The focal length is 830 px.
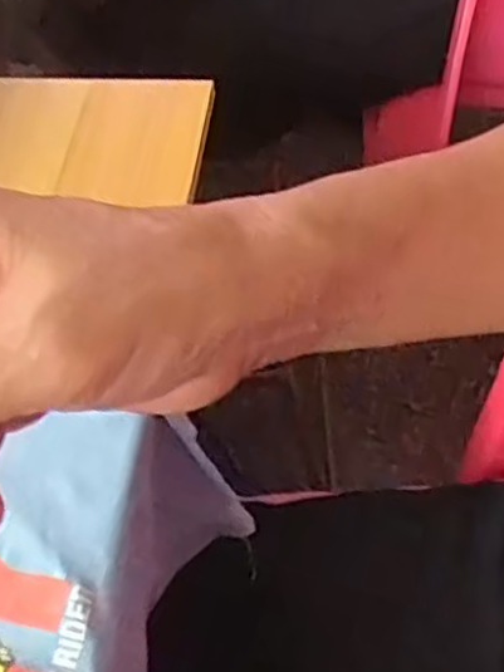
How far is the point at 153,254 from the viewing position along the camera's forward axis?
0.658 feet

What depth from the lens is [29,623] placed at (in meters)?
0.309

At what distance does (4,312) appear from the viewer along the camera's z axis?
0.192 m

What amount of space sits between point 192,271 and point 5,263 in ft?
0.146

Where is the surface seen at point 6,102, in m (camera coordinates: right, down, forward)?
(-0.150, -0.144, 0.501)

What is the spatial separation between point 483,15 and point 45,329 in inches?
24.75

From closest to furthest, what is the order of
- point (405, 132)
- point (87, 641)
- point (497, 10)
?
point (87, 641)
point (497, 10)
point (405, 132)

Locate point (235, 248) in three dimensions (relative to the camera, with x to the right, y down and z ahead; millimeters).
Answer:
(-4, -23, 214)

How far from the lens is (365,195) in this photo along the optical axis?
243 millimetres

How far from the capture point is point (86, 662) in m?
0.301

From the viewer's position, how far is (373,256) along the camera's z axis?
0.239m

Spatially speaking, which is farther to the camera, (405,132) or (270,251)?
(405,132)

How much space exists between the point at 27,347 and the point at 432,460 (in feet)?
1.399

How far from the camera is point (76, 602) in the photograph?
0.311 metres

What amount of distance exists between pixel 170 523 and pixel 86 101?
0.838 feet

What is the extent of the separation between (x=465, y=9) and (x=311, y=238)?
1.837 feet

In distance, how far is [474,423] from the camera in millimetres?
556

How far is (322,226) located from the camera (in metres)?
0.228

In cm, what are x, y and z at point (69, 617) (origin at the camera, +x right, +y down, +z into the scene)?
(-6.6, 10.1, 30.8)

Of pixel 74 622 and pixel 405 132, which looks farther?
pixel 405 132

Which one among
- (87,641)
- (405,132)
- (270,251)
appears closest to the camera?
(270,251)

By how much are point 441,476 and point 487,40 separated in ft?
1.311
